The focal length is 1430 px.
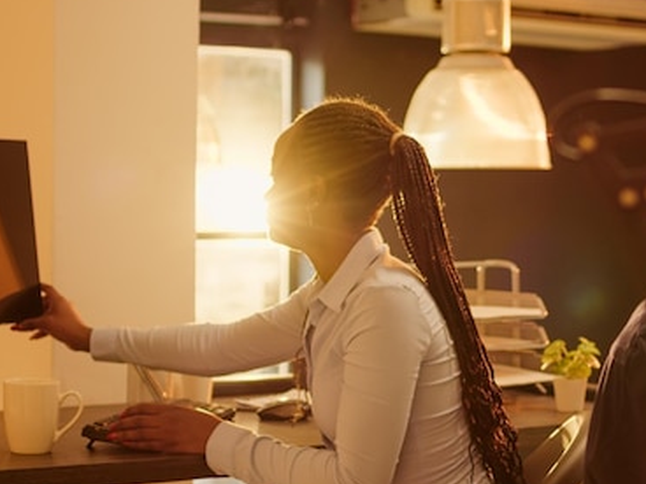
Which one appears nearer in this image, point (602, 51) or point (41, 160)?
point (41, 160)

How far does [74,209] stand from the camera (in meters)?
2.94

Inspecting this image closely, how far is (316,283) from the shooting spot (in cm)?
240

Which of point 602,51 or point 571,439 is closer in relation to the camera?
point 571,439

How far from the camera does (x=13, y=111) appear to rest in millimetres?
3017

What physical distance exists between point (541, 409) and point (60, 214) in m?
1.10

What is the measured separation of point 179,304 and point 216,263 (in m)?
2.42

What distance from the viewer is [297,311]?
100 inches

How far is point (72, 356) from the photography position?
9.61ft

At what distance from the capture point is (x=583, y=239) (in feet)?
21.0

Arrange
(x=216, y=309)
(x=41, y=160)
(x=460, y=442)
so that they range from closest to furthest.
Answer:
(x=460, y=442), (x=41, y=160), (x=216, y=309)

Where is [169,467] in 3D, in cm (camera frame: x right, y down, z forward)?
(-23, 33, 211)

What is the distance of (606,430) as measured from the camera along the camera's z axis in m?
1.31

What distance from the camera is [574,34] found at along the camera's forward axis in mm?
5840

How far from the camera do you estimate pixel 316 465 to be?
1998 millimetres

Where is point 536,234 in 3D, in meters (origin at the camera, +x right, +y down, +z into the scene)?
(0.93, -0.03, 6.22)

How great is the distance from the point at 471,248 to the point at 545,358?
9.05 ft

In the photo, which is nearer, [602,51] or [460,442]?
[460,442]

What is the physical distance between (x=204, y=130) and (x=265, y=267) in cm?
186

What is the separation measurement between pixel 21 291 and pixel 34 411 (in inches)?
16.4

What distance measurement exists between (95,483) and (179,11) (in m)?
1.30

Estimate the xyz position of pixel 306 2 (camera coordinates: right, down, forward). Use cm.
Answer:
(-6, -94, 562)

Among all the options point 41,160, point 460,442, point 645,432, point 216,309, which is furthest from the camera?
point 216,309
